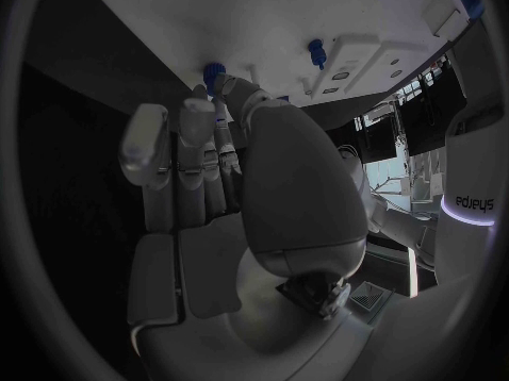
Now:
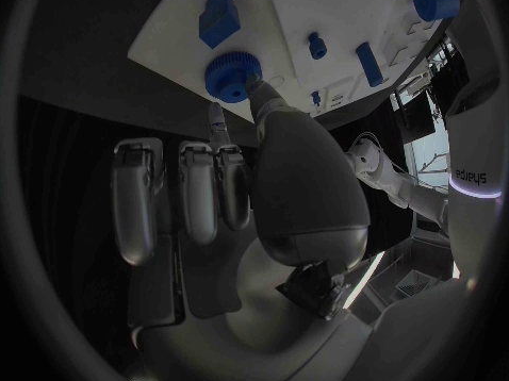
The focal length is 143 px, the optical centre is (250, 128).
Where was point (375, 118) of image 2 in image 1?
[337, 135]
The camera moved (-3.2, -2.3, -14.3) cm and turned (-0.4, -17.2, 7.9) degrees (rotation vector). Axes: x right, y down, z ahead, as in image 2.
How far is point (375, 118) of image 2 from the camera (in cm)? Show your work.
Match in image 1: (337, 135)
Lens distortion: too large to triangulate
Estimated depth ≈ 121.1 cm
